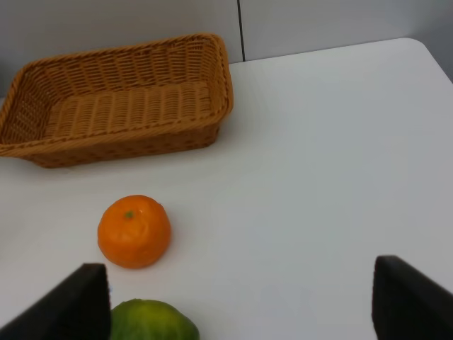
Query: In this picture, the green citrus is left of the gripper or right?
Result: left
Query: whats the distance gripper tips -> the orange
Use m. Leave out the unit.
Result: 0.304
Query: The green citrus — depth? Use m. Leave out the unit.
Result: 0.325
